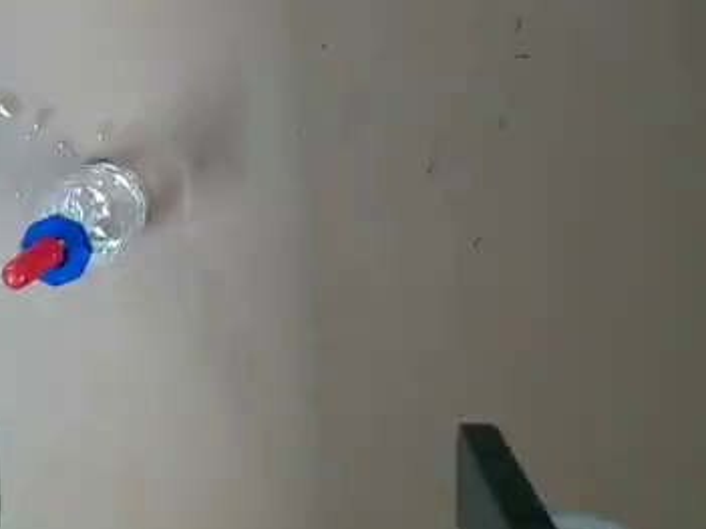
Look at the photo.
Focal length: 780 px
(1) how far is the dropper bottle at pixel column 75, row 230 off the gripper centerline, left or right? Reply in plain English.
Solution: The left/right displacement of the dropper bottle at pixel column 75, row 230 relative to the tool tip is 3.7 in to the left.
(2) how much further does the gripper need to advance to be level with the dropper bottle at pixel column 75, row 230
Reply in plain English.
Solution: Depth-wise, along the approach, the dropper bottle at pixel column 75, row 230 lies in front of the fingers by 9.5 in.
